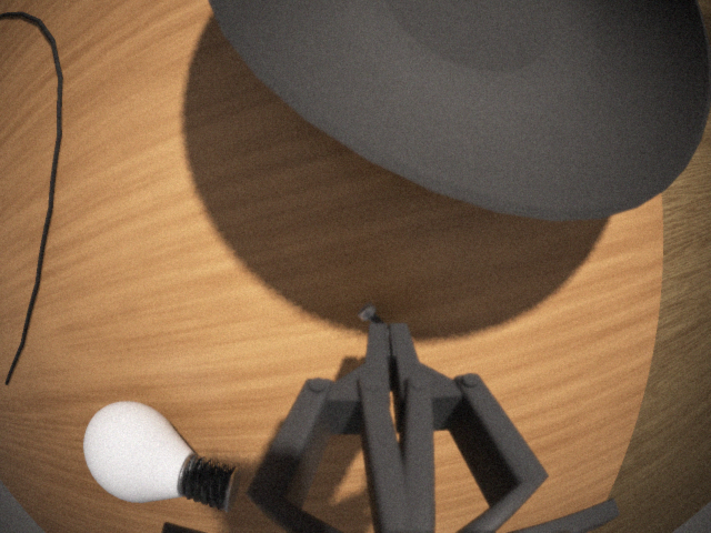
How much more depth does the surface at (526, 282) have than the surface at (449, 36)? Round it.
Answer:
3 centimetres
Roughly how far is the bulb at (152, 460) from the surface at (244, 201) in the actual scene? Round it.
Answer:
13 centimetres
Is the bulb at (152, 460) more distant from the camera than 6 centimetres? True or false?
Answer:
True
